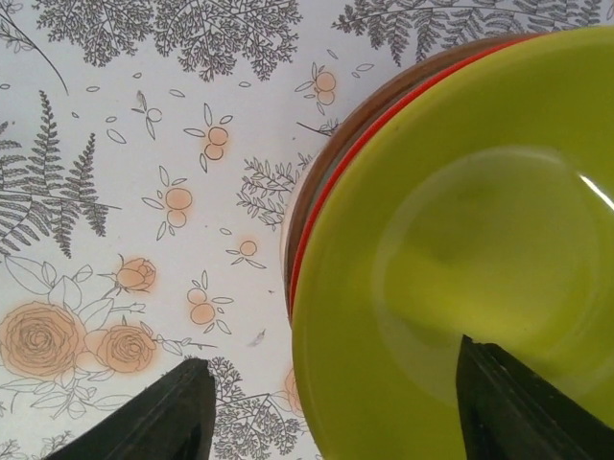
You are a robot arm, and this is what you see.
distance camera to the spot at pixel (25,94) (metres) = 0.194
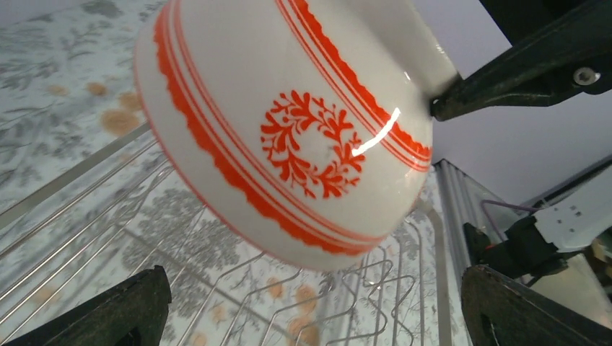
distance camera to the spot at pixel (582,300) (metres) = 0.762
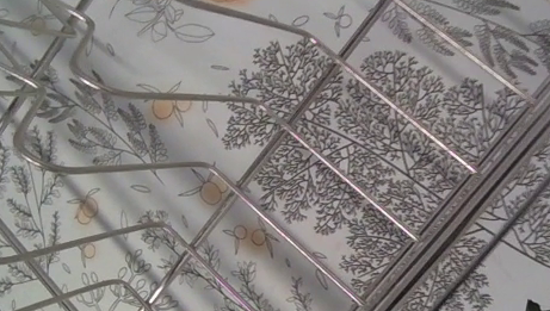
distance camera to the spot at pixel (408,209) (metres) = 0.194
